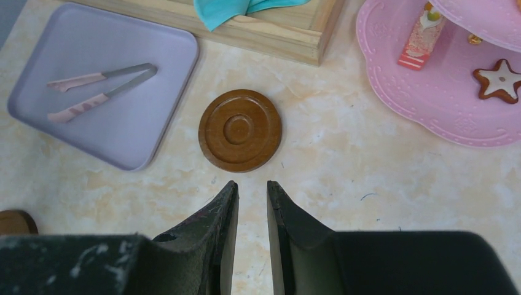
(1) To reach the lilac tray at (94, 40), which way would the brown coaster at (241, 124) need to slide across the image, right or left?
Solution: left
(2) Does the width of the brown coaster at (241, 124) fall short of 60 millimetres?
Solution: no
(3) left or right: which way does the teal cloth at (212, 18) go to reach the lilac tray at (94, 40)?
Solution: left
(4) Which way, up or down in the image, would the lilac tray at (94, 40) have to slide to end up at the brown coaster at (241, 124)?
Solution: down
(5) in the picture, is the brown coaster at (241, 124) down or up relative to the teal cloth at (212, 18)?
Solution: down
